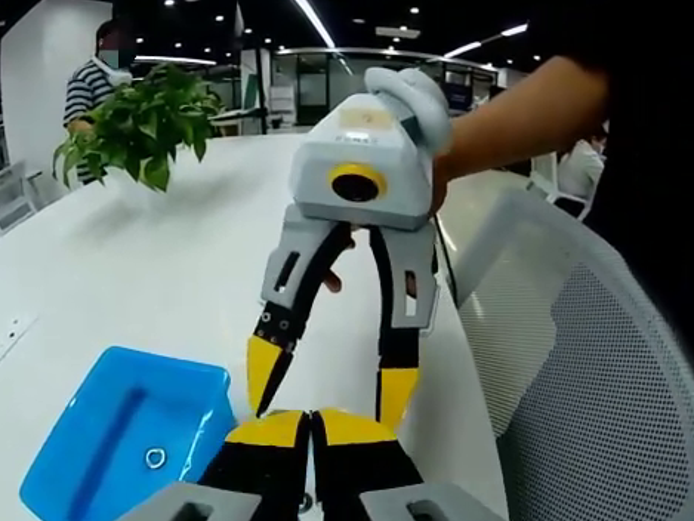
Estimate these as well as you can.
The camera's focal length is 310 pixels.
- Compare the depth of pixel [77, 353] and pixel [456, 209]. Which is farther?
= pixel [456, 209]
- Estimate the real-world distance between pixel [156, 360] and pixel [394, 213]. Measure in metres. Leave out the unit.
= 0.209
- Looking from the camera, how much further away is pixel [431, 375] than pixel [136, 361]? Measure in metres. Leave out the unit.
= 0.073
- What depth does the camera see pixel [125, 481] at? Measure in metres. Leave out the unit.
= 0.147
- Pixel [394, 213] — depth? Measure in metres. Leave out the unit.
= 0.167
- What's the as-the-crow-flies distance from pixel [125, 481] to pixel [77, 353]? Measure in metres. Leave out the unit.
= 0.187
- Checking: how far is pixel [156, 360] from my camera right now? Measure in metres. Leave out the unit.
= 0.207
